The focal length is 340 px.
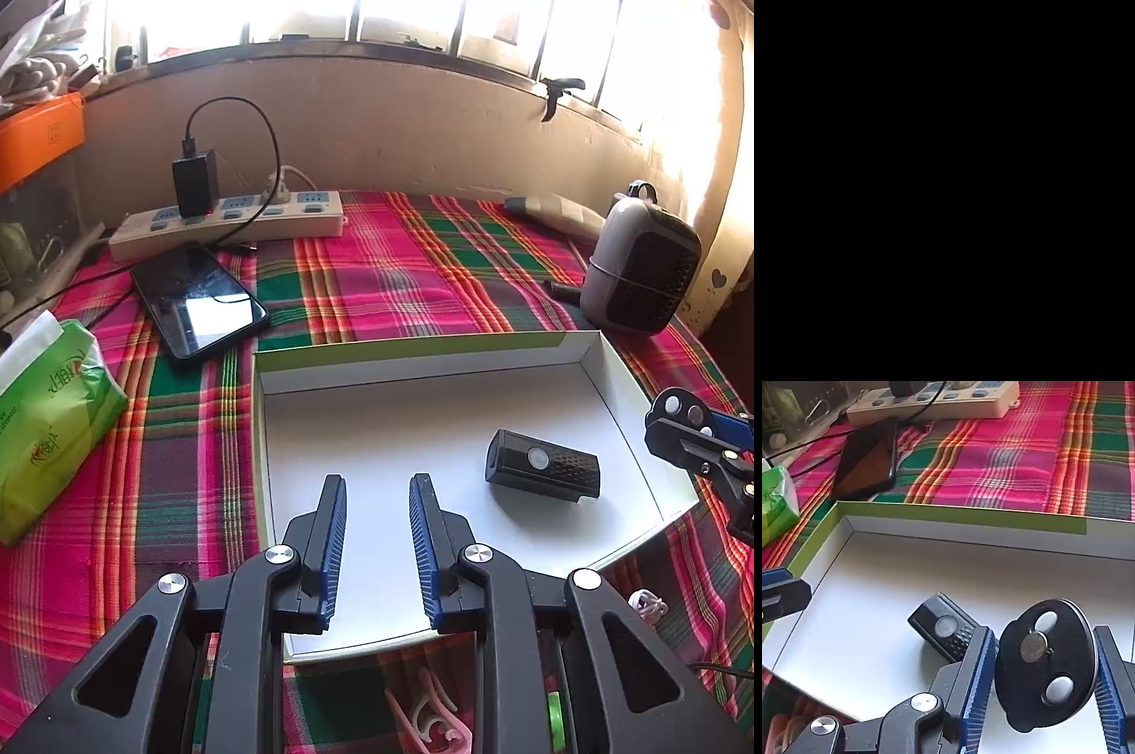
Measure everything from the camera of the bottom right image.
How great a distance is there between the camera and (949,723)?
0.258 ft

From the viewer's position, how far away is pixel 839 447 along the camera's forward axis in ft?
1.462

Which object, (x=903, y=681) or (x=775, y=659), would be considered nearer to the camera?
(x=903, y=681)

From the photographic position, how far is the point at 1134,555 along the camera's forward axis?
19.4 cm

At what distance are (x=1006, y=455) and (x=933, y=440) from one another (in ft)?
0.338

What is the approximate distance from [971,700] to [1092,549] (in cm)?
15.3

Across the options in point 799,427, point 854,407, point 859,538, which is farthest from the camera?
point 799,427

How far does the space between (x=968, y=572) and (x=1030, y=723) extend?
14.0cm

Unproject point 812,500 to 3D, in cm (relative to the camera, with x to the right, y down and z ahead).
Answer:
(-16.1, -7.2, 36.9)

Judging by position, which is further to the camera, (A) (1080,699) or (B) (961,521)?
(B) (961,521)

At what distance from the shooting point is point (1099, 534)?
19.3 centimetres

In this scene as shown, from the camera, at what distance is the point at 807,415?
1.762ft

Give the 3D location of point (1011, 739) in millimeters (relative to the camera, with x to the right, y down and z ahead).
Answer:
(28, 88, 158)

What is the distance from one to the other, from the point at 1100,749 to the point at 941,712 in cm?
10.7

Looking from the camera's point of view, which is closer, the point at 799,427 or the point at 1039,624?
the point at 1039,624

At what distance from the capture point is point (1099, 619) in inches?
7.17

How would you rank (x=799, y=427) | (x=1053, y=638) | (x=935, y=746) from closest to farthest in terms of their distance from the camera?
(x=935, y=746)
(x=1053, y=638)
(x=799, y=427)

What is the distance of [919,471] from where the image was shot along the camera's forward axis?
0.335 metres

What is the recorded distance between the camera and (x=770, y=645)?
0.757ft

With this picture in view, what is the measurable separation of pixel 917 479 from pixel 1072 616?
0.248 metres

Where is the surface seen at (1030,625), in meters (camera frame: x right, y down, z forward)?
(0.029, 0.021, 0.119)

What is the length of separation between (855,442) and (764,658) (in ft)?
0.946

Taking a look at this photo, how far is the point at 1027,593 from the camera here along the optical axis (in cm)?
20.9
